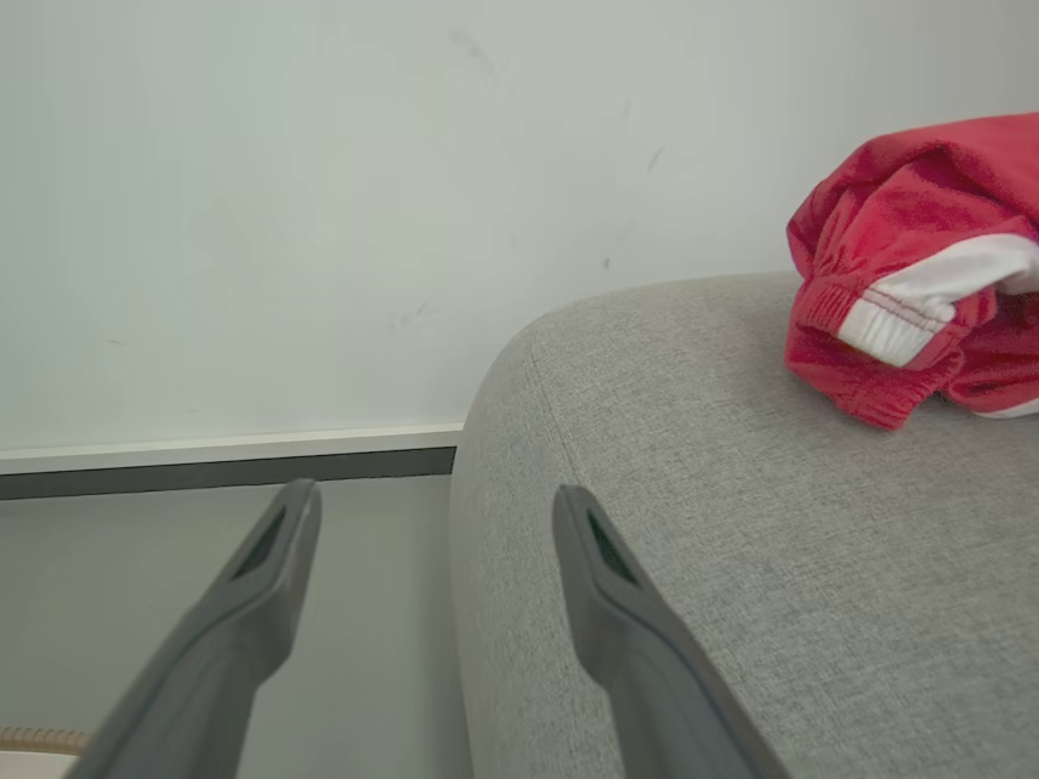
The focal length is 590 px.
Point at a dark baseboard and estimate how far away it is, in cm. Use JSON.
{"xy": [399, 462], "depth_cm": 70.4}
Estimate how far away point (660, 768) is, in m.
0.064
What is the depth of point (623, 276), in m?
0.579
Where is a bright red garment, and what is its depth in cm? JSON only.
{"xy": [1009, 238], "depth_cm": 15.5}
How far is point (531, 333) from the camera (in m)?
0.335
